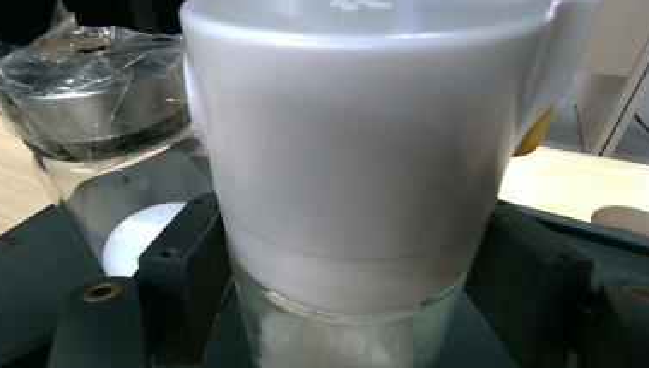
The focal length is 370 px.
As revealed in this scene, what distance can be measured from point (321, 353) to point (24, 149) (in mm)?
344

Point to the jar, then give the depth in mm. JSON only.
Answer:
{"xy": [358, 156], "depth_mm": 42}

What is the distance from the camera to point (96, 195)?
113 mm

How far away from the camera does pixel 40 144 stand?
0.336 feet

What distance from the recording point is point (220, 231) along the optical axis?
0.082m

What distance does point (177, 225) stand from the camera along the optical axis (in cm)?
7.7

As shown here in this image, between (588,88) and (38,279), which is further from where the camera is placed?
(588,88)

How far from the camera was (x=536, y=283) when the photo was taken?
0.230 feet

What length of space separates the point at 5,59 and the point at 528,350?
0.144m

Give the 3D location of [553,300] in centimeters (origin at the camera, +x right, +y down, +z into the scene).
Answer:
(4.2, 2.1, 6.9)

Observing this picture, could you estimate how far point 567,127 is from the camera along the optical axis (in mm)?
1639

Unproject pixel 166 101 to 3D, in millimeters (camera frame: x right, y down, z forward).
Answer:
(-47, -24, 108)

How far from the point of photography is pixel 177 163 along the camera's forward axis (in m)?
0.120

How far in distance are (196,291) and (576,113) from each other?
6.753ft

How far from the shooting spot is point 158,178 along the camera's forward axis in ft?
0.388

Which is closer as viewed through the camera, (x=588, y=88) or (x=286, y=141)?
(x=286, y=141)

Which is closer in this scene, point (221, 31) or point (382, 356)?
point (221, 31)
